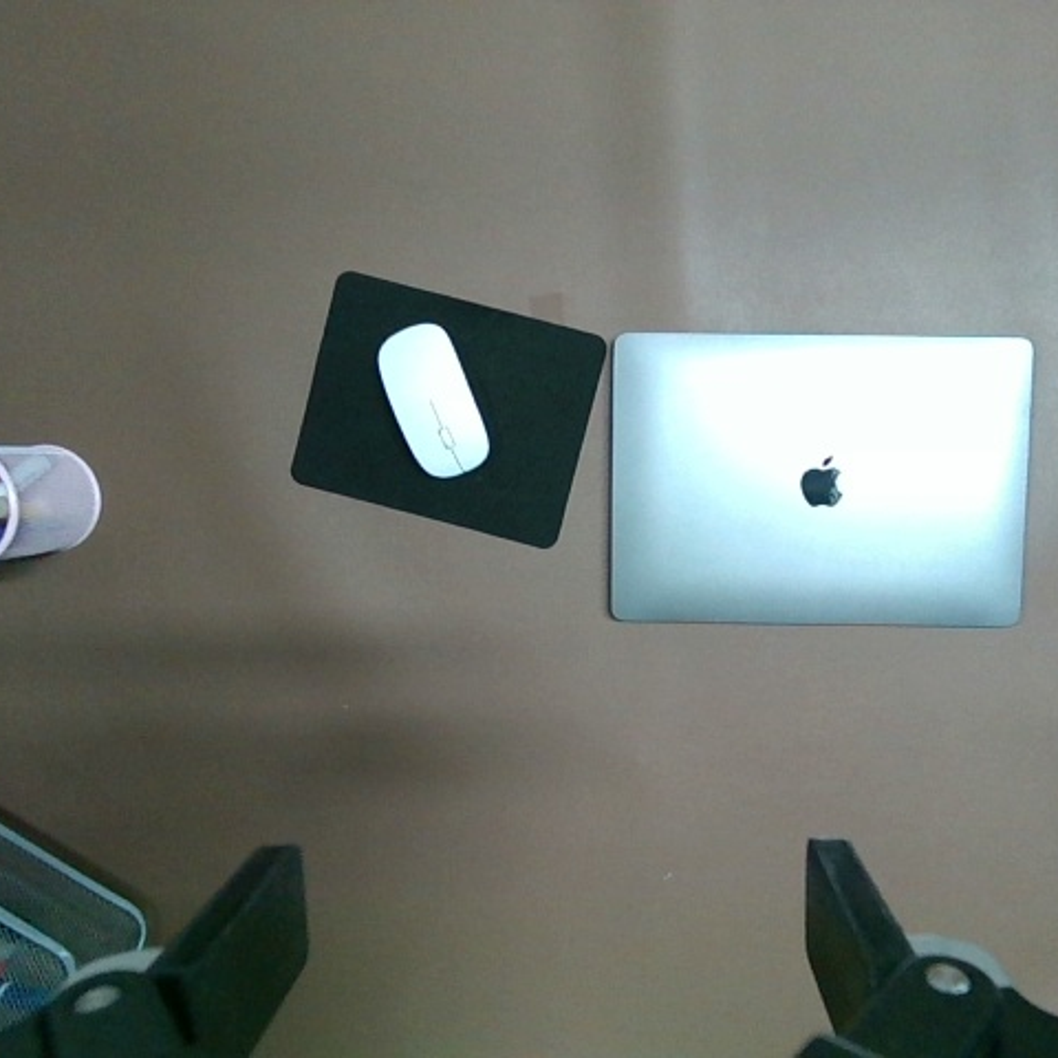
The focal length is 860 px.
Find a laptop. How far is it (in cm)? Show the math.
Position in the image: (810, 479)
Endpoints: (611, 475), (1025, 483)
Size in the image = √((1025 - 611)² + (483 - 475)²) = 414 px
Actual size ≈ 30.3 cm
Distance from the camera = focal length × actual size / size in the image = 860 × 30.3 / 414 = 62.9 cm
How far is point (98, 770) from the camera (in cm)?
66.3
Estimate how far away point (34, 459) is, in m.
0.602
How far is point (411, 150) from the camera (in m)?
0.621
